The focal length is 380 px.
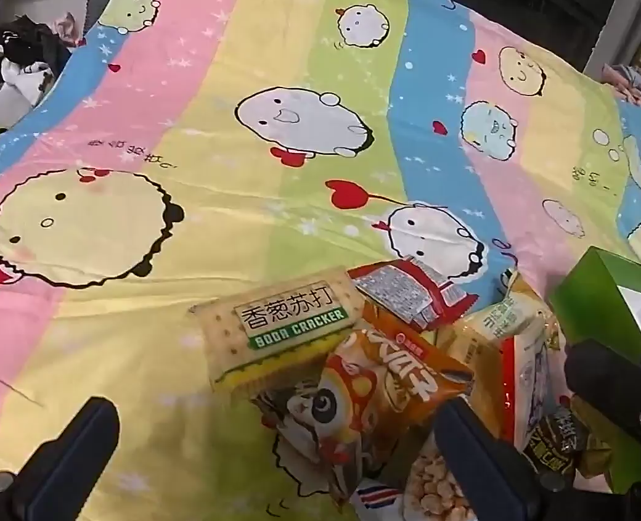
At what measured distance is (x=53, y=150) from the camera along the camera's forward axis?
278 mm

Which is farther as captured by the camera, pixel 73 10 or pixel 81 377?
pixel 73 10

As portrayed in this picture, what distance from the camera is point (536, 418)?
0.189 m

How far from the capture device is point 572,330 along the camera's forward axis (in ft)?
0.904

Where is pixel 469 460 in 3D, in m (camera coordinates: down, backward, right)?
(0.052, -0.085, 0.041)

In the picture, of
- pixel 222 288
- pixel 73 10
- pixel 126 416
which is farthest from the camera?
pixel 73 10

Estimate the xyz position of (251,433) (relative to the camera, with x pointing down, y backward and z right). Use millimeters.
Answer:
(90, -179, -35)

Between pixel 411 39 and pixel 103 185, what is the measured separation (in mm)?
470

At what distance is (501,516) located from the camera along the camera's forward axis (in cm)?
6.5

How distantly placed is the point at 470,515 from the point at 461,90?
0.558 metres

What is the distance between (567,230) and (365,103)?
32.8 cm

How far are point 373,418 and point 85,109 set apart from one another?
1.355 feet

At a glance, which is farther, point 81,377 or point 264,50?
point 264,50

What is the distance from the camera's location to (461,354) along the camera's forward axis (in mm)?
217

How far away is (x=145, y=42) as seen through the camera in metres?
0.407

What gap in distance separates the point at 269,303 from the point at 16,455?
169mm

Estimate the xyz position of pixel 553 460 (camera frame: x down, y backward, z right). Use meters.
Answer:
(0.117, -0.177, 0.148)

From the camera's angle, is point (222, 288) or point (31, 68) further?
point (31, 68)

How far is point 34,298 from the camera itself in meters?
0.184

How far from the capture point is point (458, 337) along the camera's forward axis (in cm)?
22.9

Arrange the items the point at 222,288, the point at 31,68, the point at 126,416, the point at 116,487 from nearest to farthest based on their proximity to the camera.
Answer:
1. the point at 116,487
2. the point at 126,416
3. the point at 222,288
4. the point at 31,68

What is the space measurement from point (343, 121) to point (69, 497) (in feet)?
1.531

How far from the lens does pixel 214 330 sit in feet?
0.654
